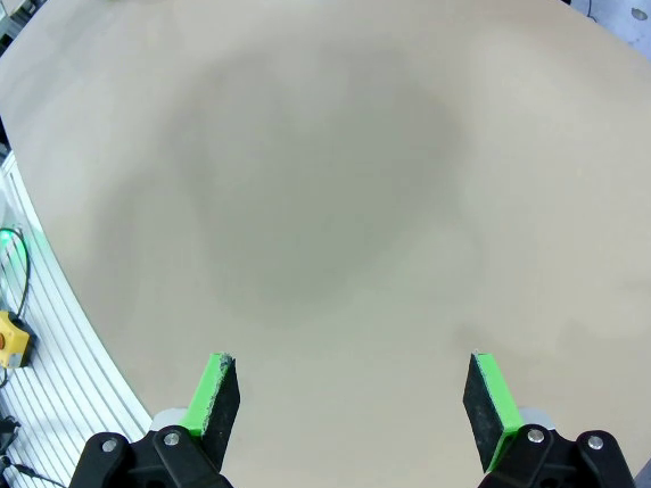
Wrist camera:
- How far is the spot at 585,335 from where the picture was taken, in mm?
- 270 millimeters
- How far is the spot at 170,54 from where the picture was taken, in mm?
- 454 millimeters
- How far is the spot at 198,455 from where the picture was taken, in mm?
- 81 millimeters
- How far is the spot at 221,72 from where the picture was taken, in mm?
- 421 millimeters
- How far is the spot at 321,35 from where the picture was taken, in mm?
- 398 millimeters
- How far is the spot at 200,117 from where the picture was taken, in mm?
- 411 millimeters
